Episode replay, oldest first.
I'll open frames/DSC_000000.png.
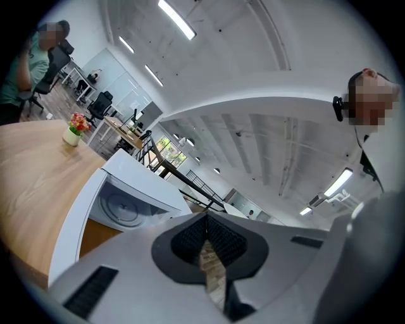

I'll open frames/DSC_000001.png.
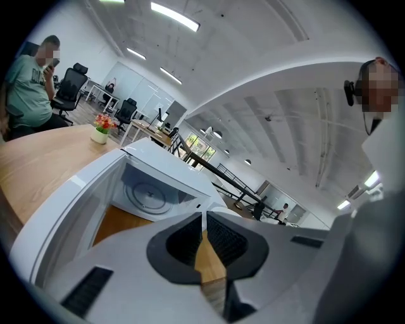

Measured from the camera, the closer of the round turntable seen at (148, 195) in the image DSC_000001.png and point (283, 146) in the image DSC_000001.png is the round turntable seen at (148, 195) in the image DSC_000001.png.
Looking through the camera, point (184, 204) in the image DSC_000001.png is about 0.4 m away.
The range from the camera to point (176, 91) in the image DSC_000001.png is 4.0 m.
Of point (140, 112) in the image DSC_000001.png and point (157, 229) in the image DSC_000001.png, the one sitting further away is point (140, 112) in the image DSC_000001.png.
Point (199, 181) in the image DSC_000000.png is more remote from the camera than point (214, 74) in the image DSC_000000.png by 4.0 m.
